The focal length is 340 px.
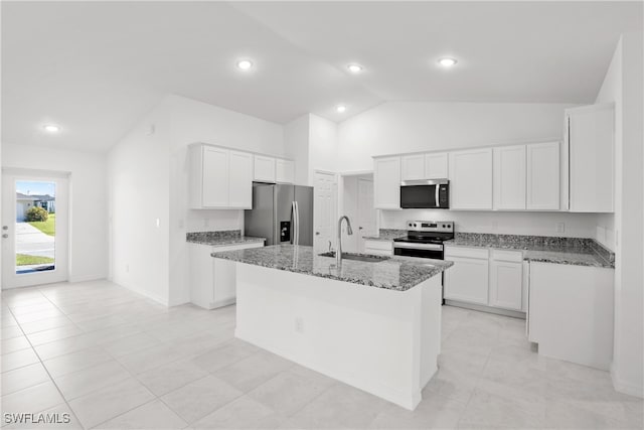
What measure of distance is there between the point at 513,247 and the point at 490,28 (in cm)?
306

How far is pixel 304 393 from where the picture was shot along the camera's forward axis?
2479mm

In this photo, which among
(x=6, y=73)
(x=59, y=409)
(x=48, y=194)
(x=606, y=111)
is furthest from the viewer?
(x=48, y=194)

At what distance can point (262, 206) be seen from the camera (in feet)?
17.5

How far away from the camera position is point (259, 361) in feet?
9.85

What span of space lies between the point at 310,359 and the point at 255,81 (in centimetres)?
367

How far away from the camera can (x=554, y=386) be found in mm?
2600

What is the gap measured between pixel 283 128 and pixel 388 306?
4862mm

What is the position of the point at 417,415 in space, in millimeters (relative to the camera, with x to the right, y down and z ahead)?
(618, 1302, 2205)

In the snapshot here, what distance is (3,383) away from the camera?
263cm

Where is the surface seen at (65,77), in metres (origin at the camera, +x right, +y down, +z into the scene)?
(-2.96, -1.60, 3.92)

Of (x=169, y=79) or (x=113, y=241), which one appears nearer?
(x=169, y=79)

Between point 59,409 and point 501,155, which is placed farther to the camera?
point 501,155

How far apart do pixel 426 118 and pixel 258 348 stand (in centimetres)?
431

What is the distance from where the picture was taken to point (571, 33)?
8.24ft

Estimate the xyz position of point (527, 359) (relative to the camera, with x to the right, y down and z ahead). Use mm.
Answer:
(1866, 1305, 3074)

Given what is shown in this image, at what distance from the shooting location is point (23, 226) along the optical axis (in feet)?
18.7

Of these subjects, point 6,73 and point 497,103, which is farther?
point 497,103

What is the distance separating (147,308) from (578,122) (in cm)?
531

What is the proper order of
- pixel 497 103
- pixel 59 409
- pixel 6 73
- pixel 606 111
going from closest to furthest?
1. pixel 59 409
2. pixel 606 111
3. pixel 6 73
4. pixel 497 103

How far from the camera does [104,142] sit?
589 centimetres

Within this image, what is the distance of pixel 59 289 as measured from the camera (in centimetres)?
558

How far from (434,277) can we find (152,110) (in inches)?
183
